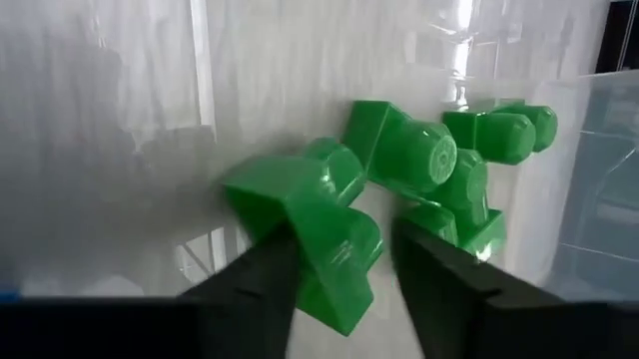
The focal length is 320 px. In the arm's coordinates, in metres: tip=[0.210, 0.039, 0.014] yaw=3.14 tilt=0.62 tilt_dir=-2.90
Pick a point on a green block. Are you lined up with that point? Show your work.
Green block: at (312, 221)
Spot straight below the gripper: (343, 233)
Offset right in the image ≈ -0.013 m
Offset up in the image ≈ 0.007 m
Image right, in the arm's axes = (cos(yaw), sin(yaw)) = (cos(3.14), sin(3.14)) = (-1.000, 0.002)
Image up, in the arm's axes = (-sin(yaw), cos(yaw)) = (-0.002, -1.000)
Move = offset right × image right + offset up × image up = -0.013 × (-1.000, 0.002) + 0.007 × (-0.002, -1.000) = (0.013, -0.007) m
Target = tip + move = (0.210, 0.039) + (0.013, -0.007) = (0.223, 0.032) m
Distance to move = √(0.013² + (-0.007)²) = 0.015 m
Lined up (within 0.02 m)? 0.015 < 0.02, so yes
